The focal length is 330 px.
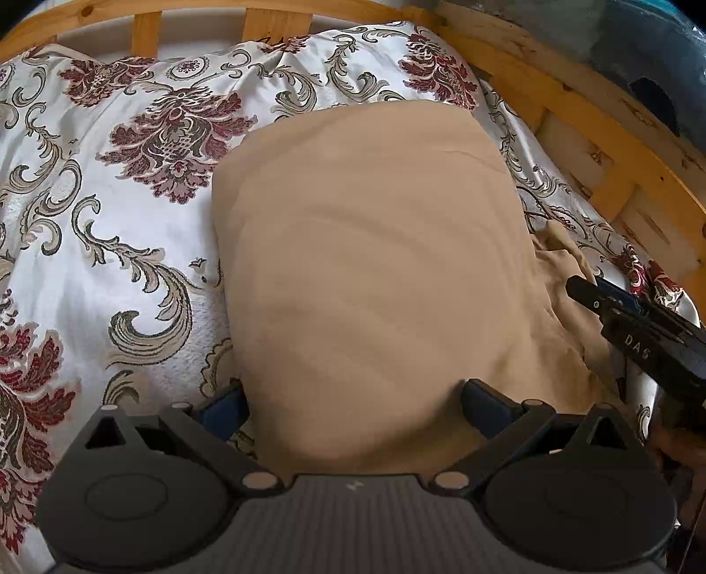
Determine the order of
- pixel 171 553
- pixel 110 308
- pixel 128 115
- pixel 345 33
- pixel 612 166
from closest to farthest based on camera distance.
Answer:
pixel 171 553 < pixel 110 308 < pixel 128 115 < pixel 612 166 < pixel 345 33

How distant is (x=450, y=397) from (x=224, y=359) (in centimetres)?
12.9

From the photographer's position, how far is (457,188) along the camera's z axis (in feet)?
0.606

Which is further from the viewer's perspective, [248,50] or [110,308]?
[248,50]

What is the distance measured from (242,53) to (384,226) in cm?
46.1

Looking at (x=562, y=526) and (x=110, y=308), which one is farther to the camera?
(x=110, y=308)

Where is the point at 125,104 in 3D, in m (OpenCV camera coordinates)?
(-0.284, -0.250, 0.270)

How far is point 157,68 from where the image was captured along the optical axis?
321mm

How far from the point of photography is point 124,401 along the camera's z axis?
0.146 meters

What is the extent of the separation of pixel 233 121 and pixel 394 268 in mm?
273

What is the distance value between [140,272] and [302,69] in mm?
355

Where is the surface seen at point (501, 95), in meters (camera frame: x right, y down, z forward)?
(0.254, -0.369, 0.442)

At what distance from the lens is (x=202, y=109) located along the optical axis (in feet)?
0.952

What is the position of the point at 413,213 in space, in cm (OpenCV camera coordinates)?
(3.1, -5.0, 16.9)

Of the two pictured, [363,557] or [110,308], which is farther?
[110,308]

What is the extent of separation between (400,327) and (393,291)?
18 millimetres

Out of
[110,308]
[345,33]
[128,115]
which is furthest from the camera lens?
[345,33]

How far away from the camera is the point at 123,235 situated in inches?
8.32

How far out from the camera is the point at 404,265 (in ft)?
0.519

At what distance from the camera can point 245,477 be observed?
0.061 m

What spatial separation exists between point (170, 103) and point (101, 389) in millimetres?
332

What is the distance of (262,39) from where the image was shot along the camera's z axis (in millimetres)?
411

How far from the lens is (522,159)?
0.399 metres
